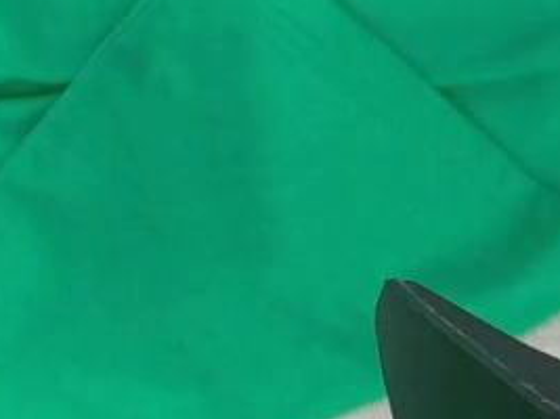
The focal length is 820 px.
what's the real distance the spot at pixel (259,292) to the spot at pixel (110,392)
Answer:
~74 mm.
What depth would a depth sensor at the camera report for the spot at pixel (154,315)?
Answer:
~319 mm.
If I'm looking through this camera, how far away is the spot at pixel (259,292)?
Answer:
~315 mm.
What's the depth of the spot at pixel (332,49) in this frame?
Answer:
~302 mm.
How far off is the spot at pixel (87,256) from whoever took this picture?
Answer:
~316 mm.
How much is the distance from the spot at pixel (9,105) to the spot at pixel (87,285)?
Answer:
~78 mm.
